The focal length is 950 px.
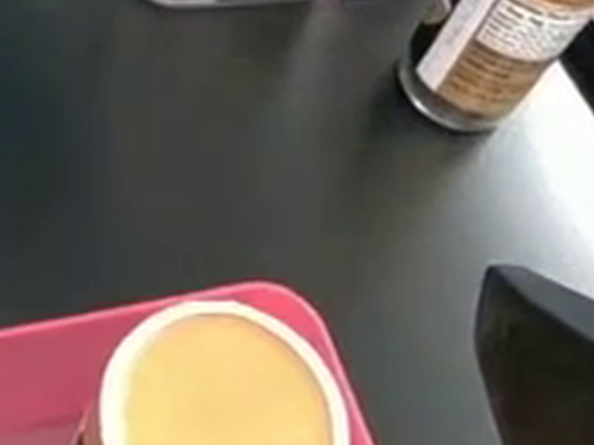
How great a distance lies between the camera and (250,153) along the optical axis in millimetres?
411

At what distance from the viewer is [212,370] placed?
0.735 feet

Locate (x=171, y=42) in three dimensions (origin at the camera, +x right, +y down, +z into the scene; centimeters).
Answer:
(-5.8, -8.3, 43.2)

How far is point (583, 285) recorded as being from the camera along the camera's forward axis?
434mm

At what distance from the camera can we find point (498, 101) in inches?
17.40

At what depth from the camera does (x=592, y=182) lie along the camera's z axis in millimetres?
470

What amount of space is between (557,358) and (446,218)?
0.335 m

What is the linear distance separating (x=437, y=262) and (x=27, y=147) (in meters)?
0.176

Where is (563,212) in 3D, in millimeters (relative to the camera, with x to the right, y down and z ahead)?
(118, -6, 454)

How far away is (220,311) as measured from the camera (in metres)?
0.231

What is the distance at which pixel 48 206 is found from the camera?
0.363 meters

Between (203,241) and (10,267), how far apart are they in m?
0.077

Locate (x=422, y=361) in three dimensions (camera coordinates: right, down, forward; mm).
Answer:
(47, 53, 384)

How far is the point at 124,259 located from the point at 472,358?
0.142m

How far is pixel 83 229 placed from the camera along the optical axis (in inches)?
14.29

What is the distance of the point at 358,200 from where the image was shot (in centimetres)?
41.7

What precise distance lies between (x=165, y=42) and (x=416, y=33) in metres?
0.116

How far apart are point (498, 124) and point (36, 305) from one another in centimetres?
23.9
